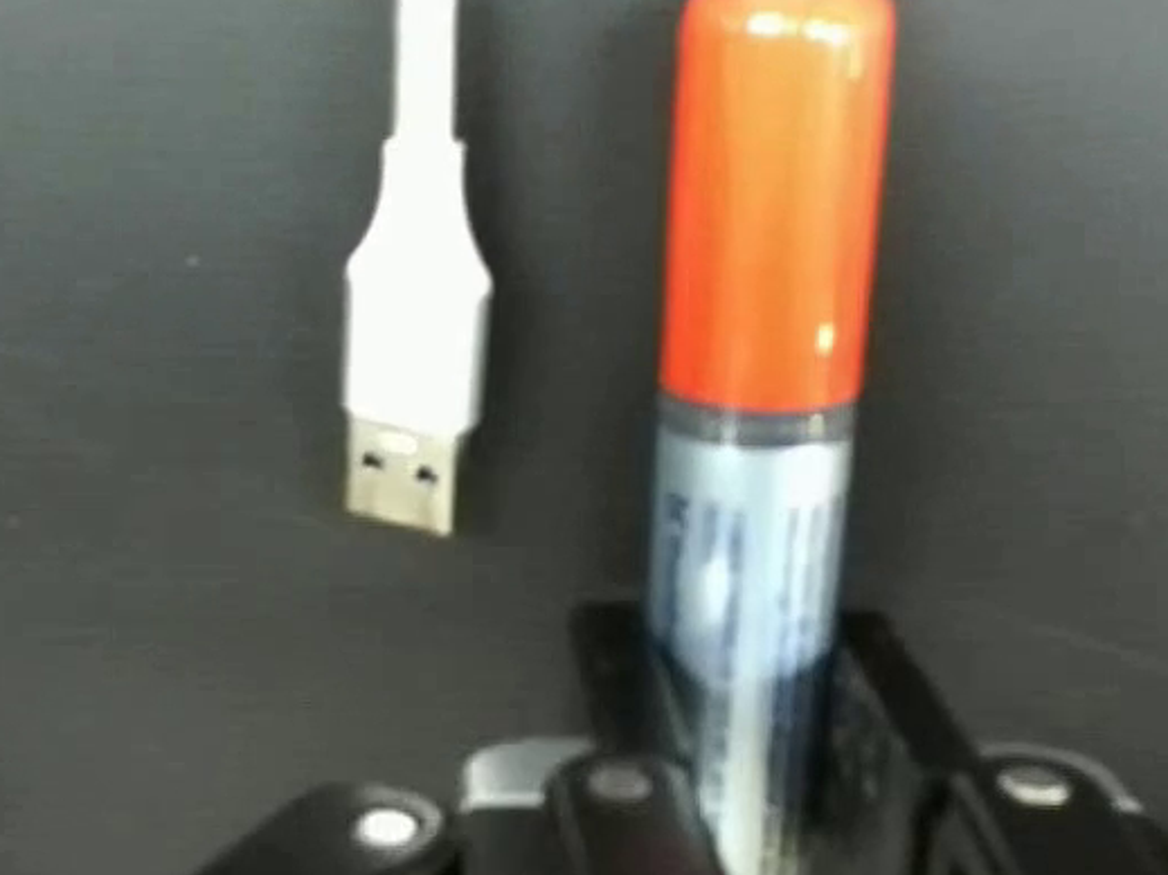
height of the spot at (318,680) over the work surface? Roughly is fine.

0 centimetres

